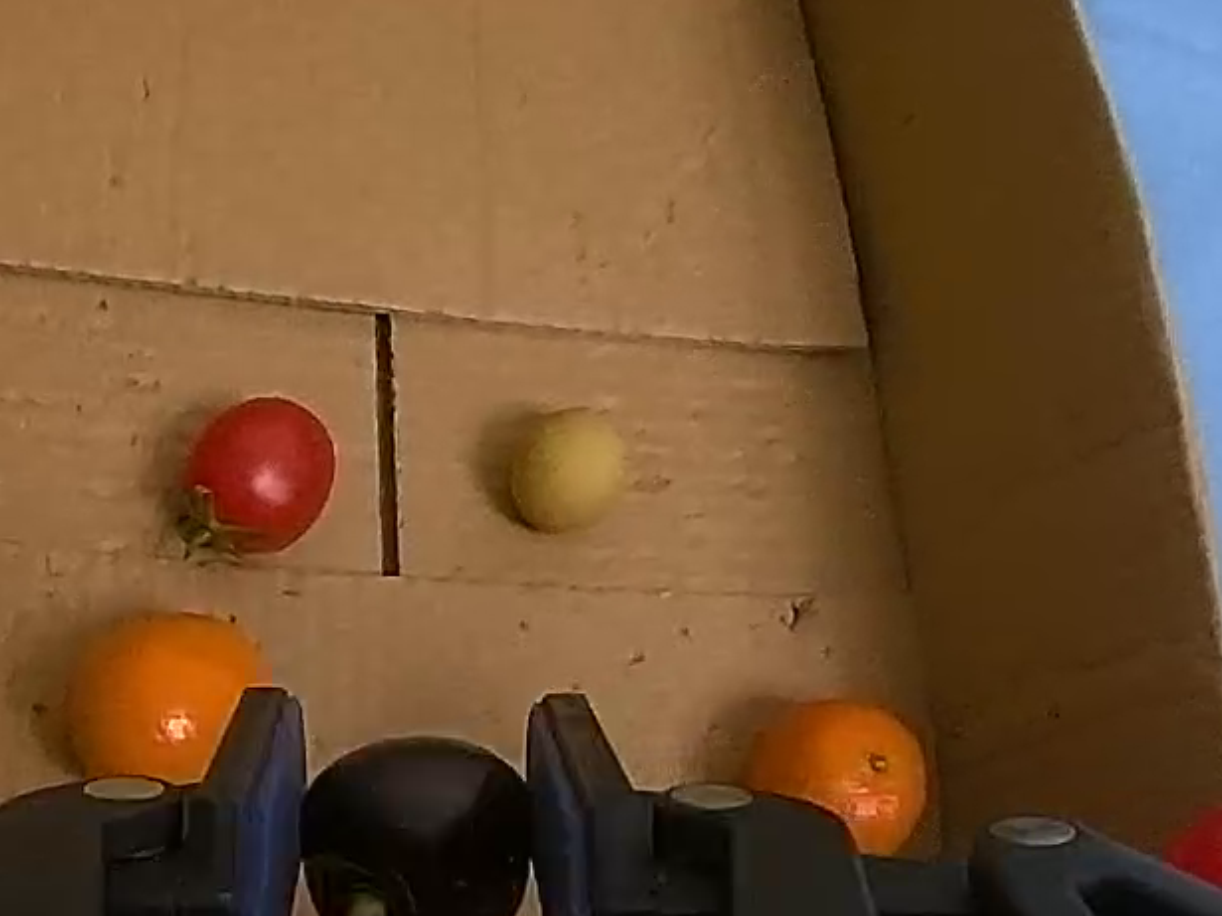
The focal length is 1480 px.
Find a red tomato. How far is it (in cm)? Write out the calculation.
Position in the image: (261, 469)
Endpoints: (235, 558), (278, 397)
Size in the image = sqrt((278 - 235)**2 + (558 - 397)**2) = 167 px
Physical size ~ 3.5 cm
Depth = focal length * physical size / size in the image = 1480 * 3.5 / 167 = 31.0 cm
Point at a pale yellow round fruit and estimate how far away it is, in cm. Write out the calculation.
Position in the image: (569, 469)
Endpoints: (566, 408), (566, 535)
Size in the image = 535 - 408 = 127 px
Physical size ~ 2.9 cm
Depth = focal length * physical size / size in the image = 1480 * 2.9 / 127 = 33.8 cm
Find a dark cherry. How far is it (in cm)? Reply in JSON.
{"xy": [420, 847], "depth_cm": 12.9}
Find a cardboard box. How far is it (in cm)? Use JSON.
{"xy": [1042, 277], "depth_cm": 32.3}
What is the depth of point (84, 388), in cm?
32.2
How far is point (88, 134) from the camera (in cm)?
34.4
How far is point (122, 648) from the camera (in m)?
0.272
